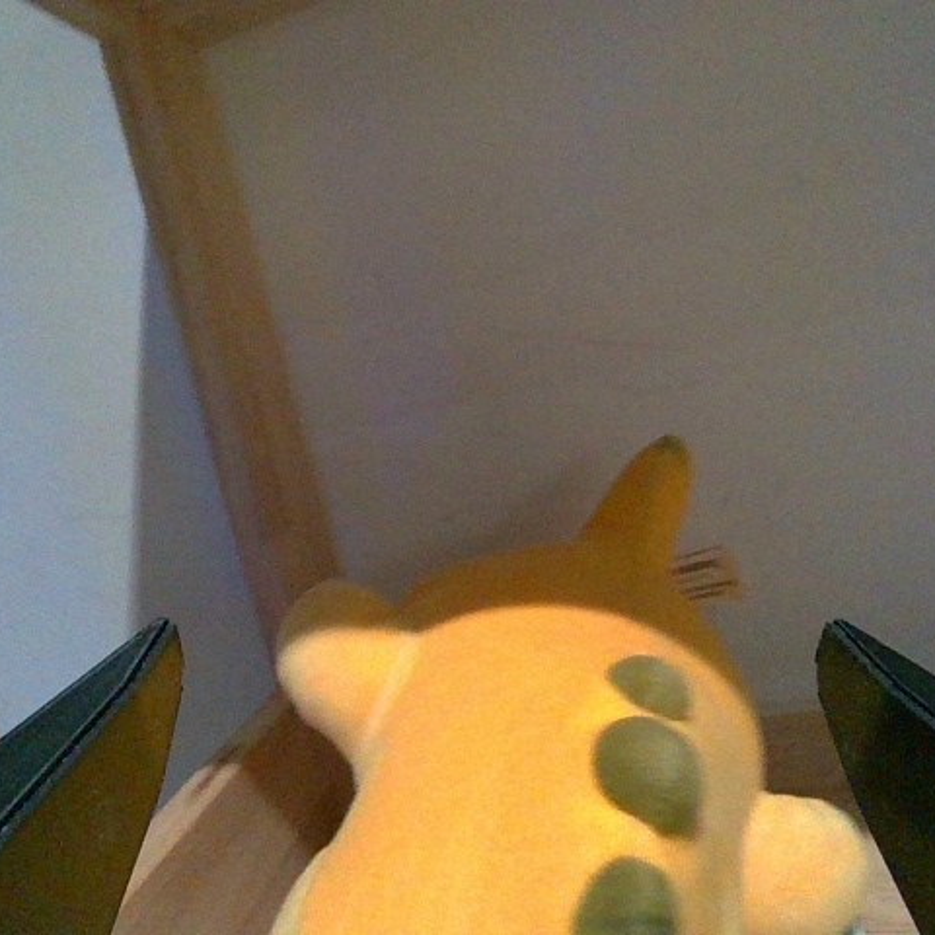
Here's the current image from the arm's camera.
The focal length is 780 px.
Does the extended centerline of the gripper come within 0.04 m of the orange-yellow plush animal at <528, 762>? -> no
The light wooden shelf board at <219, 840>: how do the jaws need to move on all three axes to get there in m? Roughly is fine. Just the number. Count right and down and forward as positive. -> -0.08, 0.16, 0.08
Need the left-right offset of the wooden upright post at <226, 373> wrt the fingertips. I need it in m. Roughly is fine. Just the number. Positive means right. -> -0.10
How far forward until the jaws are level with the wooden upright post at <226, 373> in m? Roughly is fine. Just the number. -> 0.25
Forward distance along the gripper's pointing direction, fingertips to the orange-yellow plush animal at <528, 762> in m? Roughly is fine. Just the number. -> 0.03
